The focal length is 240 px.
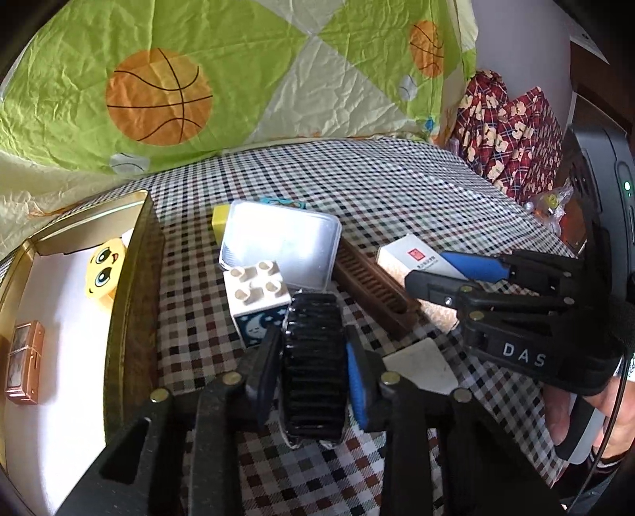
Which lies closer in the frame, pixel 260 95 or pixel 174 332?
pixel 174 332

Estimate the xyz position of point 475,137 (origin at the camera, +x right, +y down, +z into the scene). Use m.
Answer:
(0.493, -0.399, 0.517)

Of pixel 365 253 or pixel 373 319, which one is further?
pixel 365 253

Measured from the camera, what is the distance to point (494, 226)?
0.873ft

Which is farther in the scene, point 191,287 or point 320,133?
point 320,133

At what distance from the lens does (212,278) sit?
0.175 meters

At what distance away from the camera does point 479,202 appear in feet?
1.026

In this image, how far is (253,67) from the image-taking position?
0.253m

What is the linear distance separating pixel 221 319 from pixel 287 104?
0.349 m

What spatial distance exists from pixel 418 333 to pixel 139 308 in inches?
7.08

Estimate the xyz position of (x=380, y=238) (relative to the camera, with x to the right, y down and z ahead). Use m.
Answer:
(0.066, -0.031, 0.221)

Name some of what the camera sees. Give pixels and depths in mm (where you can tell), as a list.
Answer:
- copper lighter-like case (24, 361)
- yellow face block (104, 274): 120 mm

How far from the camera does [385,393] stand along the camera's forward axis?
7.1 cm

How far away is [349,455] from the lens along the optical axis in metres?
0.097

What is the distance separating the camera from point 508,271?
0.127m

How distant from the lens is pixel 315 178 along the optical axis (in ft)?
1.003

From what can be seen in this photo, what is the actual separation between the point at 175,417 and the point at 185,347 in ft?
0.262

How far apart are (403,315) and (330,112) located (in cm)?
38.6
